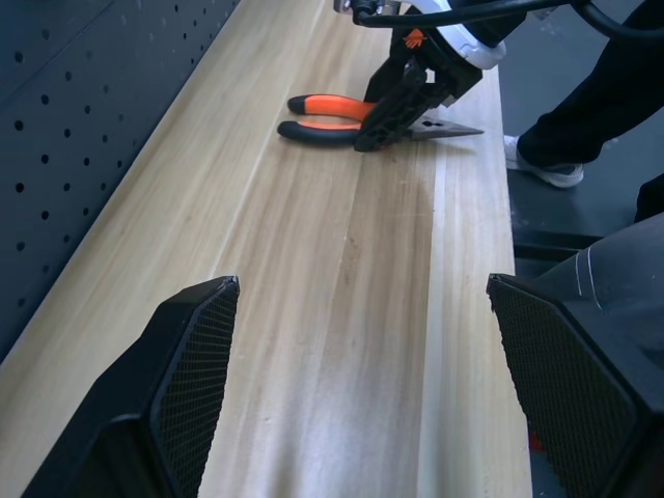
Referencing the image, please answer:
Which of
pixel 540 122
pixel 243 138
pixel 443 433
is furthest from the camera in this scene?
pixel 540 122

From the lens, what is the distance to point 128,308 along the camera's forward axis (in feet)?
0.787

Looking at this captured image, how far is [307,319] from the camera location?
243 millimetres

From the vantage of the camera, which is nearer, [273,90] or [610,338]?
[610,338]

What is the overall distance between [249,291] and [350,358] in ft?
0.241

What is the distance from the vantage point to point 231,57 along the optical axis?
38.6 cm

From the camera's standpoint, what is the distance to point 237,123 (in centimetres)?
33.3

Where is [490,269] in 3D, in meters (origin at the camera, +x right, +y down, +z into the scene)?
(0.102, 0.012, 0.263)

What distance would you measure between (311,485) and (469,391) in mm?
95

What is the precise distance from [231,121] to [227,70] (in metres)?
0.075

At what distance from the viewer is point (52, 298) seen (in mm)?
241

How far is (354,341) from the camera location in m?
0.236

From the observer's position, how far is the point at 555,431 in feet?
0.243

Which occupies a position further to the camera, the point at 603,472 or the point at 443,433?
the point at 443,433

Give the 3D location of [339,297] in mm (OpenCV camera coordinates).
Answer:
(5, 28, 250)

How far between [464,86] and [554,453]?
0.244 metres

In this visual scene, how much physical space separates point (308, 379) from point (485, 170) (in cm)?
20.4

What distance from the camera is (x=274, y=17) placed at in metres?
0.431

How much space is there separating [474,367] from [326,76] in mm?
282

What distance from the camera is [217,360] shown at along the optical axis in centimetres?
8.5

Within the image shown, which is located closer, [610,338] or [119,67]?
[610,338]

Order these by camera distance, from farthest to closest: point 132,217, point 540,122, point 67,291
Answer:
point 540,122
point 132,217
point 67,291

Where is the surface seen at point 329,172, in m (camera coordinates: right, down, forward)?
(-0.002, -0.058, 0.305)
